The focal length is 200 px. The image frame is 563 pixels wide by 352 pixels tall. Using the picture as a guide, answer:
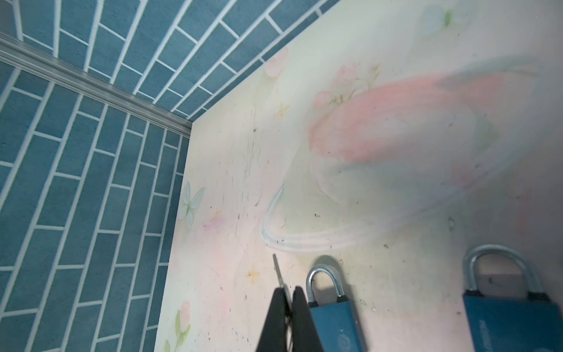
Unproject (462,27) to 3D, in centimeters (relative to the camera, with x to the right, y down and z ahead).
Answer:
(14.7, -12.3, 16.6)

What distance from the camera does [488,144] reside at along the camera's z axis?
0.139 metres

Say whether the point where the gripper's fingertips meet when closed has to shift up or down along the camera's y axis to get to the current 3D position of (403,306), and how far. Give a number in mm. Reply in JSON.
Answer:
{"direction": "down", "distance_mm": 36}

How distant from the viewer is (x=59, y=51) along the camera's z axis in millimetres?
368

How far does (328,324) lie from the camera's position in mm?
167

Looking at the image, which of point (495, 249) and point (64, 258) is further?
point (64, 258)

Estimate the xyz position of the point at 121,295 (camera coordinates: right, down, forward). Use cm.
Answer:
(-34.6, 21.8, 41.6)

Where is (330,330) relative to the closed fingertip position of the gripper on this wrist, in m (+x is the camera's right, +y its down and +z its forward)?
(0.038, 0.063, 0.071)

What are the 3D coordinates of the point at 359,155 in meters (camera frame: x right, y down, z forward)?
(0.074, -0.027, 0.200)

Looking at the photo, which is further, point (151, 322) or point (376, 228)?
point (151, 322)

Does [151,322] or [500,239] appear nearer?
[500,239]

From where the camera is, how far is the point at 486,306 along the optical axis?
0.113 m

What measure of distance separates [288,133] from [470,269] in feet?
0.728

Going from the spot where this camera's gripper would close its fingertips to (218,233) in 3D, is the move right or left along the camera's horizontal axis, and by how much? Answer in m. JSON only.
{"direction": "left", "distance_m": 0.114}

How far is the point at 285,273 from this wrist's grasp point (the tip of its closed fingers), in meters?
0.139

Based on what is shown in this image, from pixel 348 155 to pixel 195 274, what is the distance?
326mm

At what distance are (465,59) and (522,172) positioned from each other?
93mm

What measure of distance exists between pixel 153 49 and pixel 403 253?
18.90 inches

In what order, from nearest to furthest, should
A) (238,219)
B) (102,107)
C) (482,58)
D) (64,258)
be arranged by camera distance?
1. (482,58)
2. (238,219)
3. (64,258)
4. (102,107)

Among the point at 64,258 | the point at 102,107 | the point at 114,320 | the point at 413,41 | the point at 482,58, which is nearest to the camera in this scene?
the point at 482,58

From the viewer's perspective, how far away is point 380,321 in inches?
6.18

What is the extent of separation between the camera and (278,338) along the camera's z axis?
0.209 ft

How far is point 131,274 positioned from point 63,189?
20.3 cm

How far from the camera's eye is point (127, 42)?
0.348 m

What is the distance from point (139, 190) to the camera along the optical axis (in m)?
0.471

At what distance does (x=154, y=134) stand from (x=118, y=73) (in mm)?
139

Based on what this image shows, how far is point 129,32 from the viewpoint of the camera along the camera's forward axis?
13.05 inches
